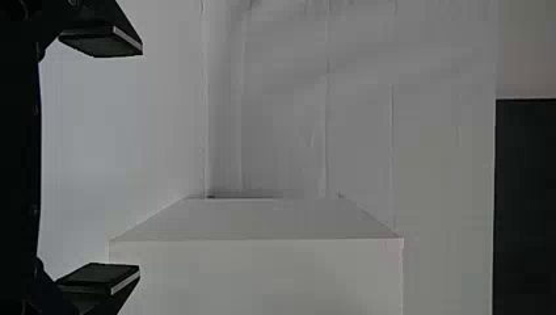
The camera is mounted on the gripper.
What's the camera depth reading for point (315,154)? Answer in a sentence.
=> Along the camera's viewing axis, point (315,154) is 37.8 inches out.
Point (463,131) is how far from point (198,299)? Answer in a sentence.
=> distance from point (198,299) to point (463,131) is roughly 39.1 inches
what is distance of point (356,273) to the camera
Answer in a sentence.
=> From where the picture was taken, point (356,273) is about 15.2 inches away.
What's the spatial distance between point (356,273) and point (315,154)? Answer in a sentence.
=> Measured in 3D, the distance from point (356,273) to point (315,154) is 23.6 inches.
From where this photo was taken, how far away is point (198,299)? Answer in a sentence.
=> Point (198,299) appears at a camera distance of 15.2 inches.
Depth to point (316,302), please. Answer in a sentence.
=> By my estimate, point (316,302) is 15.3 inches from the camera.
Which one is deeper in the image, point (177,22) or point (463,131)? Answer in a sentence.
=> Comparing point (463,131) with point (177,22), the object at greater depth is point (463,131).
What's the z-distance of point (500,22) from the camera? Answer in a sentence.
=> The camera sees point (500,22) at a depth of 40.0 inches.
